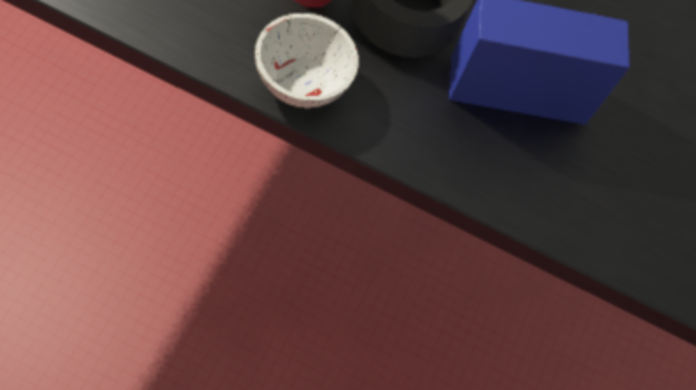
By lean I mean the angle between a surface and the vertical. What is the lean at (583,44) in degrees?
90
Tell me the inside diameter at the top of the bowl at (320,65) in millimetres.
85
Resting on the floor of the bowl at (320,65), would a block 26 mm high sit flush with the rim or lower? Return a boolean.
true
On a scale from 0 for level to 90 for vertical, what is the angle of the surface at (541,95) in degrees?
90
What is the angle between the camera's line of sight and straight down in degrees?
29
